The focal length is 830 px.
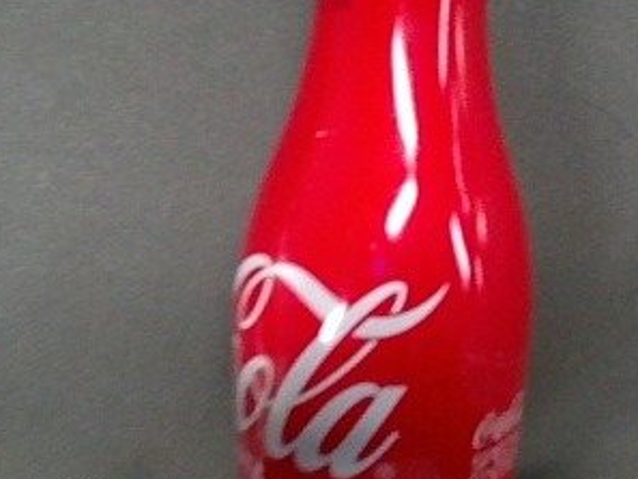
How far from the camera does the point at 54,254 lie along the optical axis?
17.8 centimetres

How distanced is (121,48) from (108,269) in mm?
46

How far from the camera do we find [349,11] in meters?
0.125

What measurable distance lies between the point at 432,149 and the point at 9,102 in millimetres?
95

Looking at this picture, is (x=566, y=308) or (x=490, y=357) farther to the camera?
(x=566, y=308)

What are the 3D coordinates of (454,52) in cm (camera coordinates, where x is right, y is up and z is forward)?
(2.1, 2.8, 12.4)

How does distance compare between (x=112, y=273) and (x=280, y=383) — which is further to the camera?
(x=112, y=273)

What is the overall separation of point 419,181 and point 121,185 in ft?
0.250

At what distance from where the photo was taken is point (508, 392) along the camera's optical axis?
12.9 centimetres

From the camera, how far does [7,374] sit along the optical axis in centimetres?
18.5

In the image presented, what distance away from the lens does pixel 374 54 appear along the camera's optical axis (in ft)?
0.402

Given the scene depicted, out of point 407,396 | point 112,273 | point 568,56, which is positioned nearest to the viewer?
point 407,396

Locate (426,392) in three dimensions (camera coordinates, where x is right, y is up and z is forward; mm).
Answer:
(16, -22, 119)

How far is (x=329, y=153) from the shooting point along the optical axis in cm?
12.4

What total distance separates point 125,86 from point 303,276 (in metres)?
0.069

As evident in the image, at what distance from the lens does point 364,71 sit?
0.123 metres

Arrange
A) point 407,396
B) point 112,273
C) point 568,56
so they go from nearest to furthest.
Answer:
point 407,396 → point 568,56 → point 112,273

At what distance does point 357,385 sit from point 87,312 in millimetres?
82

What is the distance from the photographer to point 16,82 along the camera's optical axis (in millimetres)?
171

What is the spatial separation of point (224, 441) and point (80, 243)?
2.06 inches

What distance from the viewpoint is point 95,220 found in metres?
0.175

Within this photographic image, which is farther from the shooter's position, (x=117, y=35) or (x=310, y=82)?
(x=117, y=35)

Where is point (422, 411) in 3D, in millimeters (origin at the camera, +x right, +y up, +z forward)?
(15, -25, 120)
